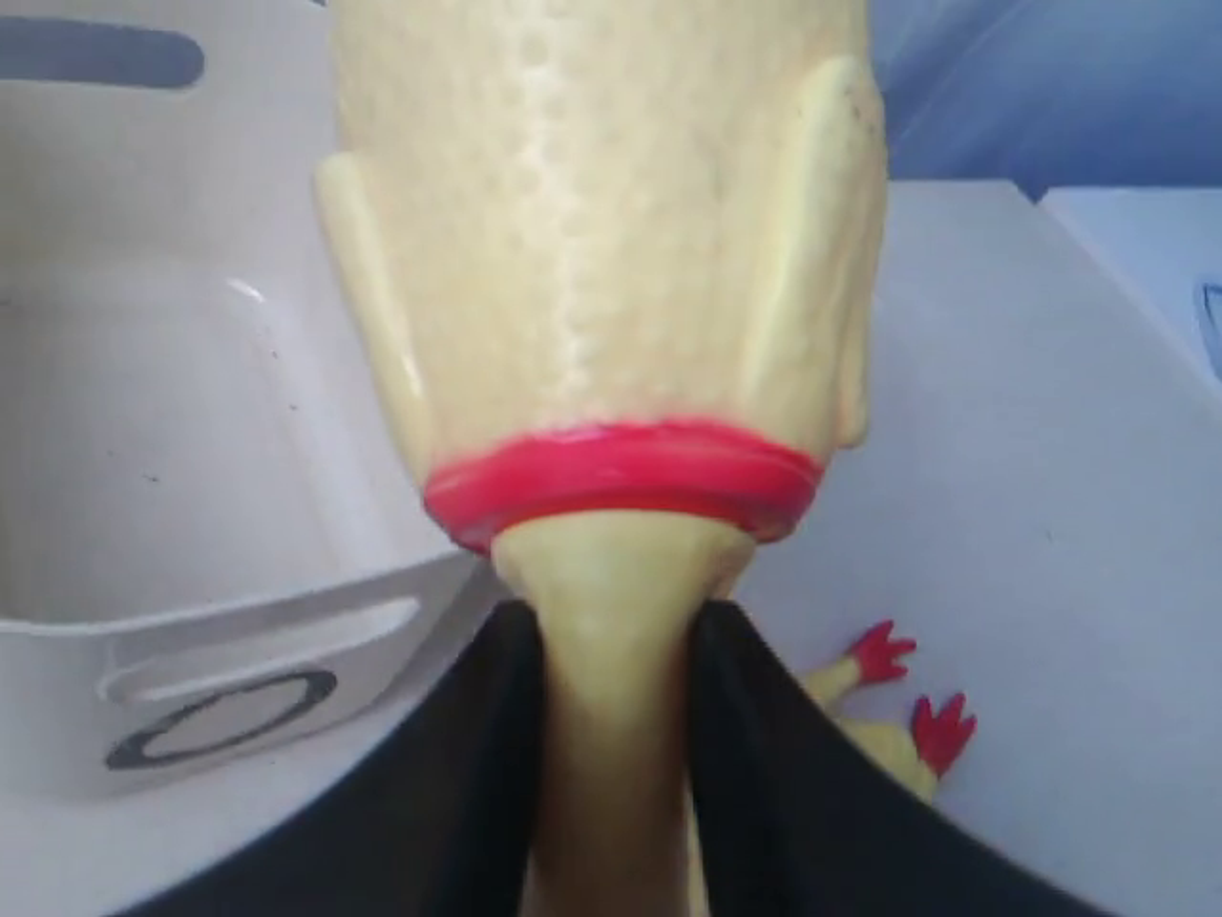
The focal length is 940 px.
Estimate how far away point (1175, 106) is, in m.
1.10
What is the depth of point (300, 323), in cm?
43.6
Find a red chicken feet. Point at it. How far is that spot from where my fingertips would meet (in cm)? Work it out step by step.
Where the fingertips would meet: at (621, 667), depth ≈ 12.0 cm
Red chicken feet: at (940, 734), depth ≈ 44.8 cm
Ahead = object depth − fingertip depth = 44.8 − 12.0 = 32.8 cm
Right of the fingertips ≈ 15.5 cm
Down from the fingertips ≈ 11.8 cm
Distance = √(ahead² + right² + down²) = √(32.8² + 15.5² + 11.8²) = 38.1 cm
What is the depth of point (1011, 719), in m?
0.48
